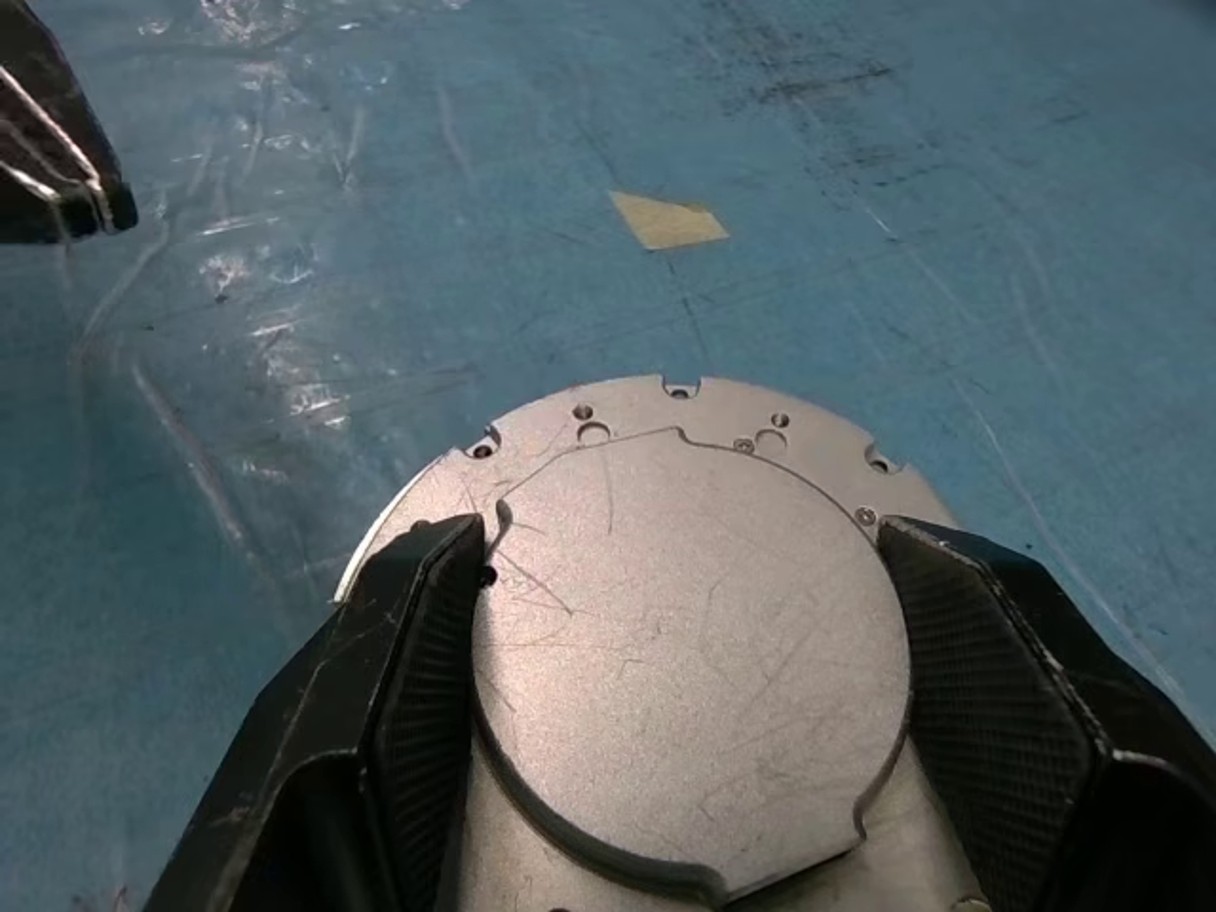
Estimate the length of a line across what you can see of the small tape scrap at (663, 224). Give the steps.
Physical size ≈ 2.9 cm
Endpoints: (623, 218), (728, 236)
Size in pixels = √((728 - 623)² + (236 - 218)²) = 107 px
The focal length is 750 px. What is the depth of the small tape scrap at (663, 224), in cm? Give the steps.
Distance = focal length × physical size / size in pixels = 750 × 2.9 / 107 = 20.3 cm
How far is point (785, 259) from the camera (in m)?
0.196
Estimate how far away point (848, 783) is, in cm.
7.9
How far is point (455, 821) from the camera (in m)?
0.081
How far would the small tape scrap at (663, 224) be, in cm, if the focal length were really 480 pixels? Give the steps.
Distance = focal length × physical size / size in pixels = 480 × 2.9 / 107 = 13.0 cm
